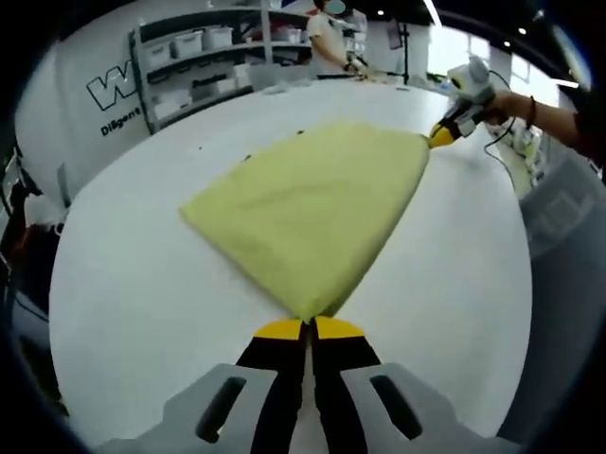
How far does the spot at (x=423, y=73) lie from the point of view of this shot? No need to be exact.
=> In camera coordinates, the spot at (x=423, y=73) has a depth of 92 inches.
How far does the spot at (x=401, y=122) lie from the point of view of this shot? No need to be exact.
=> In camera coordinates, the spot at (x=401, y=122) has a depth of 16 inches.
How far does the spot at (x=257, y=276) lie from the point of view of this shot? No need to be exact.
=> In camera coordinates, the spot at (x=257, y=276) has a depth of 6 inches.
